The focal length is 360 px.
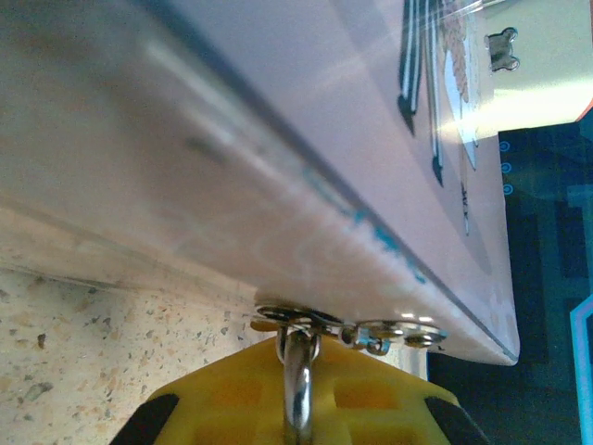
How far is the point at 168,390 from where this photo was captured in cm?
6.3

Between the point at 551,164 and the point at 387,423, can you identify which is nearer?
the point at 387,423

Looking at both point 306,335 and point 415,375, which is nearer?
point 306,335

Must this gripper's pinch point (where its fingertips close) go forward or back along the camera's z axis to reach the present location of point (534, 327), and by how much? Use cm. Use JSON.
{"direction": "forward", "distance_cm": 45.8}

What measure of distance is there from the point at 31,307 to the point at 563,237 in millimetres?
660

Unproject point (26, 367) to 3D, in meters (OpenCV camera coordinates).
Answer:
(-0.066, 0.035, 0.087)

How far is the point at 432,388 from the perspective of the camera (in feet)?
0.208

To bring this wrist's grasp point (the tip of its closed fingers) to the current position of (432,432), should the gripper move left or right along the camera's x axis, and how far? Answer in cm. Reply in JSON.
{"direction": "right", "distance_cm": 1.9}

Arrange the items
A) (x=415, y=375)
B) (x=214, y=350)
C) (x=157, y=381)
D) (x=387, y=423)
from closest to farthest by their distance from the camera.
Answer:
(x=387, y=423) → (x=157, y=381) → (x=214, y=350) → (x=415, y=375)

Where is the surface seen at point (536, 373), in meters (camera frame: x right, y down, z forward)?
(0.365, 0.230, 0.543)

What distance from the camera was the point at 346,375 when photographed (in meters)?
0.070

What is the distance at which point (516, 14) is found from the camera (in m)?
0.374

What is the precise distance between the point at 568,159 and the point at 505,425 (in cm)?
42.5

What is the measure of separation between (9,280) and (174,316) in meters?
0.054

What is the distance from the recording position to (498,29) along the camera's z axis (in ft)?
1.255

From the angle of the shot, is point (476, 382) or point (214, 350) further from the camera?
point (476, 382)

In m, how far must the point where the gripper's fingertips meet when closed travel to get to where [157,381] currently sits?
0.058

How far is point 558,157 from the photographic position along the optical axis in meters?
0.562

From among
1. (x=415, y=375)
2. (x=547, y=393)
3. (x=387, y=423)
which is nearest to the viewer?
(x=387, y=423)

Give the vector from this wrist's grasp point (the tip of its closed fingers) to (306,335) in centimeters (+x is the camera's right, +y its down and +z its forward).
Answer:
(0.1, -1.1, -1.9)

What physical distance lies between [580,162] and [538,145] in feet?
0.206

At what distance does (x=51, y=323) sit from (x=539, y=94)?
44.7 centimetres

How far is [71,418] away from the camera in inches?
3.75

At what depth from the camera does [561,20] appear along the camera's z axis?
354mm

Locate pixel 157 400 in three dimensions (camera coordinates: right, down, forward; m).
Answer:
(-0.024, 0.030, 0.060)

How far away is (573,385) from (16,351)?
672 mm

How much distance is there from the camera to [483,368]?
57.7cm
